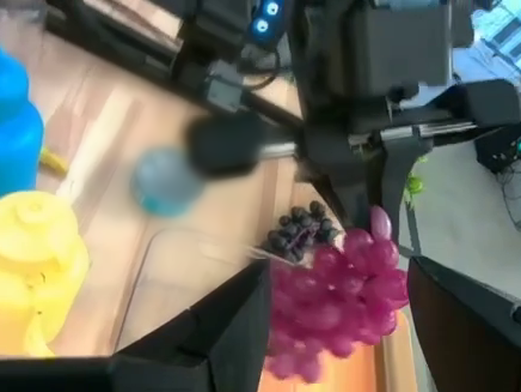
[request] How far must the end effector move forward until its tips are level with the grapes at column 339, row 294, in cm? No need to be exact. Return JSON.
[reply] {"answer_cm": 8}
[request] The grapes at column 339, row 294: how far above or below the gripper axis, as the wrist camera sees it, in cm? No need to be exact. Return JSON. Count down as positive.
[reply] {"down_cm": 5}
